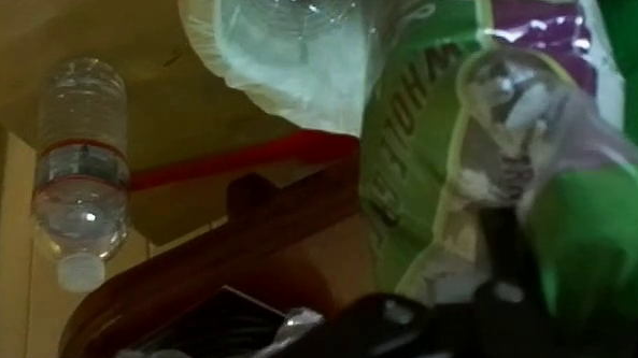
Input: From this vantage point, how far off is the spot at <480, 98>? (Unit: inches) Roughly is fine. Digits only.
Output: 6
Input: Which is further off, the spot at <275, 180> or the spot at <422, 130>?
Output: spot at <275, 180>
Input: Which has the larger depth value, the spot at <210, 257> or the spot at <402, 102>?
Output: spot at <210, 257>
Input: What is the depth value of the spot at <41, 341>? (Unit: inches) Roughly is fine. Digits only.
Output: 39
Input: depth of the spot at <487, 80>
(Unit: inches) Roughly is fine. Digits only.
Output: 6
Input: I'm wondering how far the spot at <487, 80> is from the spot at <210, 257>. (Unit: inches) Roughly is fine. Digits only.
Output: 19
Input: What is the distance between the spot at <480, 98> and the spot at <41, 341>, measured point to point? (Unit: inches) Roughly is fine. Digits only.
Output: 37
